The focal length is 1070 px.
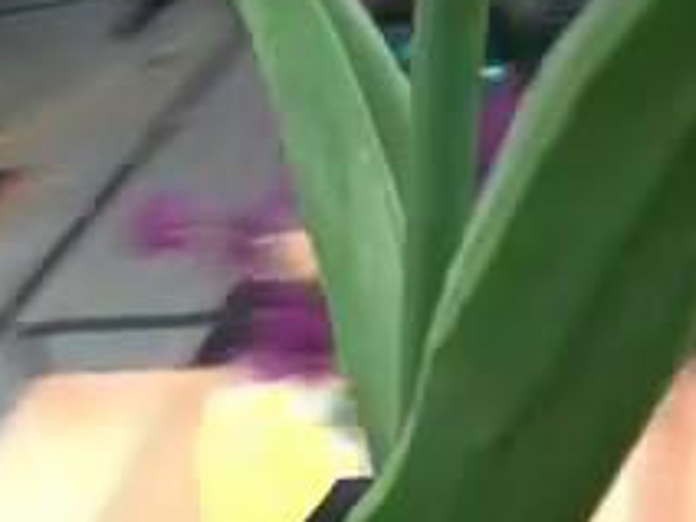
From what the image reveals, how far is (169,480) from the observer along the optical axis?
500 millimetres

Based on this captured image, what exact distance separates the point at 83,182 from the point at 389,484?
350.7 centimetres

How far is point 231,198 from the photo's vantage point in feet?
10.25

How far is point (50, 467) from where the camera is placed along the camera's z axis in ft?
1.74

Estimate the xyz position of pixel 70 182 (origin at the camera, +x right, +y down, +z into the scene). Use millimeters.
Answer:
(-915, -254, 3494)

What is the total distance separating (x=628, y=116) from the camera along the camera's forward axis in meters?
0.07

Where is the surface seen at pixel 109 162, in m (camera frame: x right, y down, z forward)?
(-0.797, -0.323, 3.551)

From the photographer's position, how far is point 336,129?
0.10 meters

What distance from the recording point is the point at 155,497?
0.49 meters

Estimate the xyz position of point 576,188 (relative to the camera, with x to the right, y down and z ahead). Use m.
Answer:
(0.015, -0.005, 0.069)

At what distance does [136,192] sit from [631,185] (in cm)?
333.4

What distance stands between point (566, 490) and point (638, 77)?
29 millimetres

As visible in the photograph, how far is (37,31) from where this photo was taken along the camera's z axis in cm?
510.4

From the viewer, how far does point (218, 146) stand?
11.423 ft

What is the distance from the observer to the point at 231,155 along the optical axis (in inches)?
133.21
